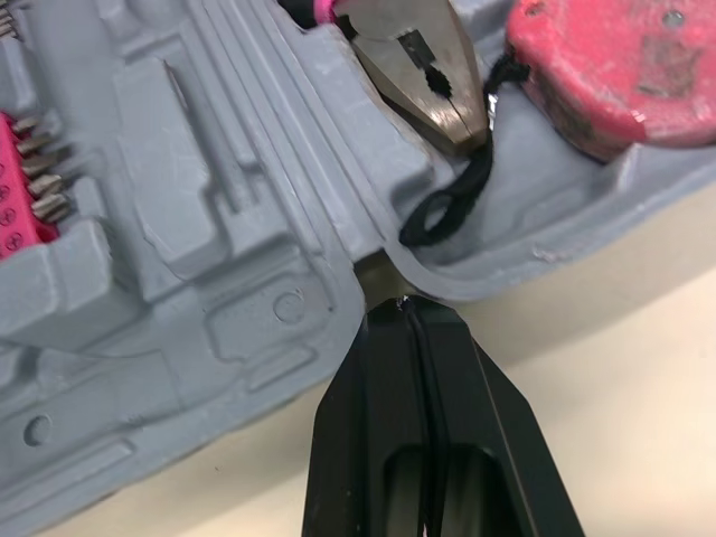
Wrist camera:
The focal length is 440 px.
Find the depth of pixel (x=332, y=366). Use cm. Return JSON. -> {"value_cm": 9}
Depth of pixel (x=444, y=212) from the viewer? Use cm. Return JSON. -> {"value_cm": 10}
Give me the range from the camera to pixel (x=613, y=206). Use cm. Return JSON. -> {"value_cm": 9}
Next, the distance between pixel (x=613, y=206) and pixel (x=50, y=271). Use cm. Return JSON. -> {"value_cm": 13}
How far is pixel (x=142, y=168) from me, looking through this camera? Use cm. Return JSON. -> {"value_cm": 11}
